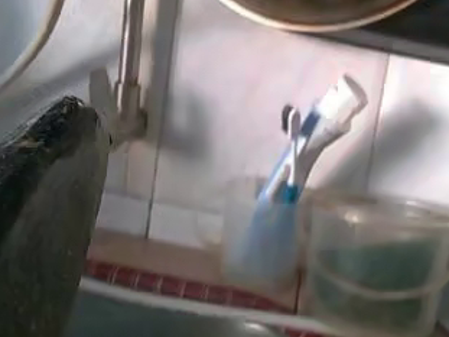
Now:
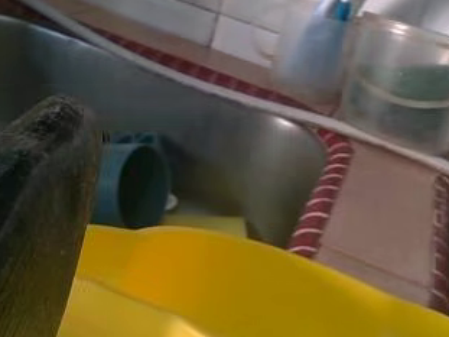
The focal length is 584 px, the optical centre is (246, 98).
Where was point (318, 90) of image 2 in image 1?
[276, 278]
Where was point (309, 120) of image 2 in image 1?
[276, 322]
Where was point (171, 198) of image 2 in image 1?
out of view
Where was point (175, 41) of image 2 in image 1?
[108, 239]
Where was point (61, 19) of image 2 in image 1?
out of view
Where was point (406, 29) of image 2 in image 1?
[366, 216]
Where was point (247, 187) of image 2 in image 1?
out of view
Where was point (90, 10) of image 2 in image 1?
hidden
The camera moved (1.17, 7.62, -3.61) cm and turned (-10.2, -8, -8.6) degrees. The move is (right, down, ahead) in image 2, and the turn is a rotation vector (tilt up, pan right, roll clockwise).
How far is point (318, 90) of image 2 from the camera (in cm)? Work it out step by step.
Match in image 1: (276, 278)
Lens distortion: small
With the camera's turn undone = (276, 278) rotated by (10.2, 8, 8.6) degrees = (337, 179)
Disparity in y = 179 - 90 = 89 px
Pixels from centre = 179 - 98 = 81 px
Depth = (focal length × move down - pixels from centre × move ahead) / disparity = (584 × 7.62 - 81 × (-3.61)) / 89 = (4450.08 - (-292.41)) / 89 = 4742.49 / 89 = 53.3 cm
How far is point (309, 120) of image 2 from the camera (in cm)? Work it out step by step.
Match in image 1: (276, 322)
Lens distortion: small
With the camera's turn undone = (276, 322) rotated by (10.2, 8, 8.6) degrees = (330, 219)
Disparity in y = 219 - 120 = 99 px
Pixels from centre = 219 - 98 = 121 px
Depth = (focal length × move down - pixels from centre × move ahead) / disparity = (584 × 7.62 - 121 × (-3.61)) / 99 = (4450.08 - (-436.81)) / 99 = 4886.89 / 99 = 49.4 cm
